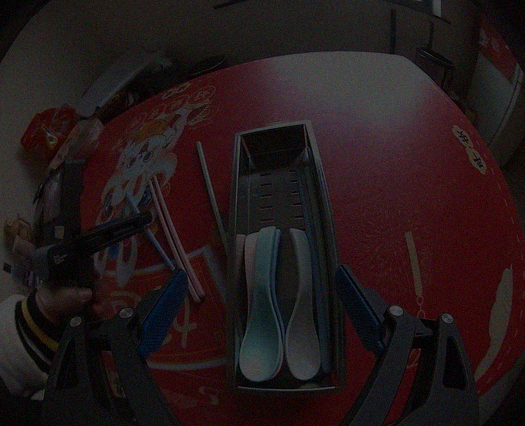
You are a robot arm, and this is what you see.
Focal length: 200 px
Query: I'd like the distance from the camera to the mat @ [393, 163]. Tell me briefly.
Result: Depth: 21.6 centimetres.
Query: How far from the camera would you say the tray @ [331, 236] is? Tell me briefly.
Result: Close to 16.0 centimetres.
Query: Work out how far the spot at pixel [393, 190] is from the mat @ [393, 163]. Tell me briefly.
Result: It's about 4.4 centimetres.
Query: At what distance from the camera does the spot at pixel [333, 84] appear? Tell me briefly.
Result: About 31.3 centimetres from the camera.
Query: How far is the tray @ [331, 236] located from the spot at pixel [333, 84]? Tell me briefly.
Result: 32.7 centimetres
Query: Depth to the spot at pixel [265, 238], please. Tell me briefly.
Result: Somewhere near 18.9 centimetres.
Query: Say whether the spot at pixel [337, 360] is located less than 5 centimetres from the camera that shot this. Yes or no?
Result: No
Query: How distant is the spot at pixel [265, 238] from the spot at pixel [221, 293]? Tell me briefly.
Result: Straight line: 7.7 centimetres.
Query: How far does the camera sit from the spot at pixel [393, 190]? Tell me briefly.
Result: Estimated at 20.1 centimetres.
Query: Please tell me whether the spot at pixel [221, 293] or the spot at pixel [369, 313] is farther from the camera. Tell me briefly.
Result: The spot at pixel [221, 293] is more distant.
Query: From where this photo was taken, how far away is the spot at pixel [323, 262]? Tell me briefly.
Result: Its depth is about 18.6 centimetres.
